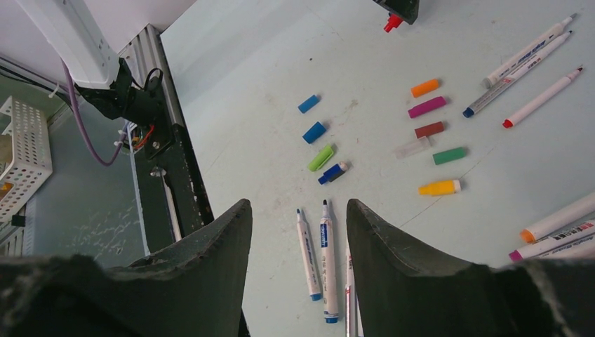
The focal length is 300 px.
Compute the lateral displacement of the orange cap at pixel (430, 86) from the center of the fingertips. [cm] right by 15.7
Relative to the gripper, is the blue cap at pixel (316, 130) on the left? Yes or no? No.
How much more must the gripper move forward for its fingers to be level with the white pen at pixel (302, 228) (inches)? 4.0
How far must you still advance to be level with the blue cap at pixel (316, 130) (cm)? 22.1
